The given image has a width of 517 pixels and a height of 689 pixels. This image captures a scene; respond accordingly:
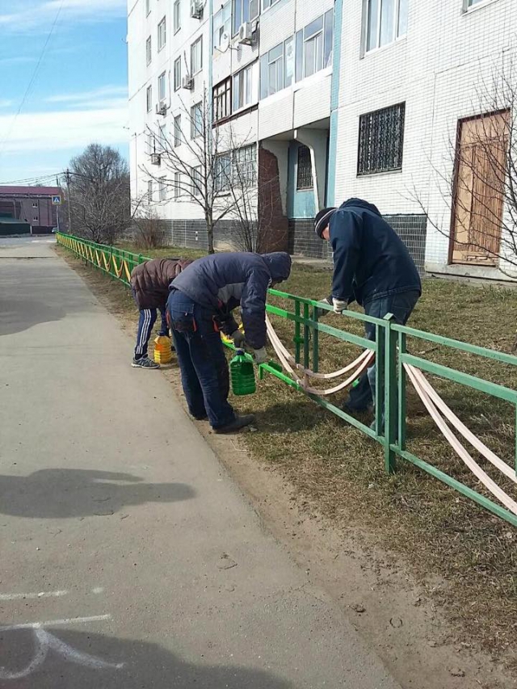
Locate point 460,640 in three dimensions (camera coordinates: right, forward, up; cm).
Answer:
(80, 241, -117)

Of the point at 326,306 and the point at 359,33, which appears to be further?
the point at 359,33

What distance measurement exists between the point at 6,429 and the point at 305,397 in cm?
253

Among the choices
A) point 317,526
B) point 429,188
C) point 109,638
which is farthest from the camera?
point 429,188

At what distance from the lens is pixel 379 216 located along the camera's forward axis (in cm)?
435

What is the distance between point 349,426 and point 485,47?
972 centimetres

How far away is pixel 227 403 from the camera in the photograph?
4934 mm

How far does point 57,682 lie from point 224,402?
9.20ft

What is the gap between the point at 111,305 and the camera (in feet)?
40.4

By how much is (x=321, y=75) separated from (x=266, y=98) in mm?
4232

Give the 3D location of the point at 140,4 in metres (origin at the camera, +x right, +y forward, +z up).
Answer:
(-7.41, 38.47, 21.43)

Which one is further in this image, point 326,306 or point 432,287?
point 432,287

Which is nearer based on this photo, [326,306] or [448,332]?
[326,306]

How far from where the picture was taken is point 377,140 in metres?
15.2

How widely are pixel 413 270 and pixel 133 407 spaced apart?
2.77 metres

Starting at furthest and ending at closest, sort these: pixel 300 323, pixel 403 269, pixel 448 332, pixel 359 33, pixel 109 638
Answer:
pixel 359 33 > pixel 448 332 > pixel 300 323 > pixel 403 269 > pixel 109 638

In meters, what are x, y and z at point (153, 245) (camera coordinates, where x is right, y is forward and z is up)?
(-5.32, 31.05, 5.05)

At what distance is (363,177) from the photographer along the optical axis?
51.8 ft

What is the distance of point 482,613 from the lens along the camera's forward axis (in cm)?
254

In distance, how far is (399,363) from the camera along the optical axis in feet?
11.9

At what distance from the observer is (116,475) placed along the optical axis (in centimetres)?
403

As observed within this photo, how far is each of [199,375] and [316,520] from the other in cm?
169

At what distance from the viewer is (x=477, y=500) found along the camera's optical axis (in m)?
3.01
